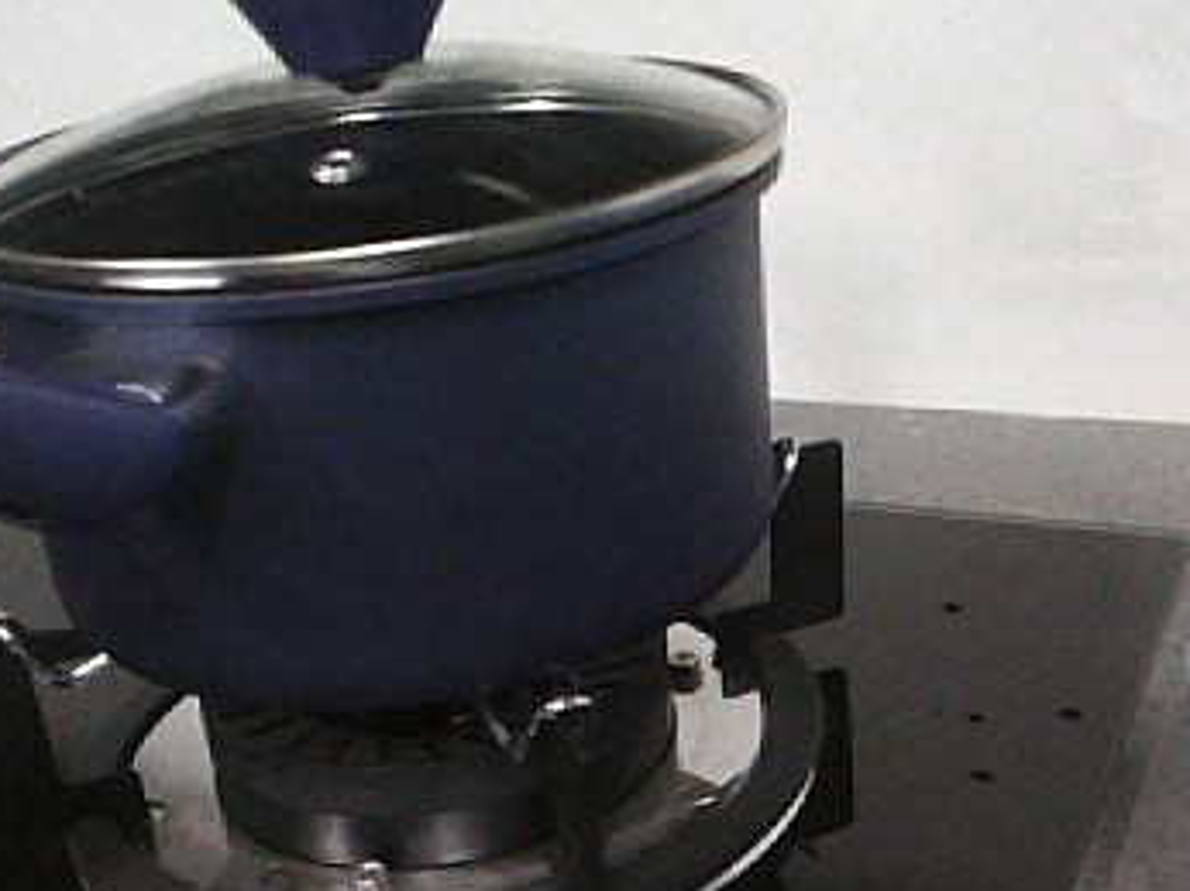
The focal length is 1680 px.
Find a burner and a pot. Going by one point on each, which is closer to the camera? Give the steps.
Burner: pixel (201, 882), depth ≈ 35.8 cm
Pot: pixel (369, 397), depth ≈ 28.5 cm
Comparison: 28.5 < 35.8
Closer: pot
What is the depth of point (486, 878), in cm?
35.1
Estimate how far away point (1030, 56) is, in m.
0.559
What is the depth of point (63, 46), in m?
0.697
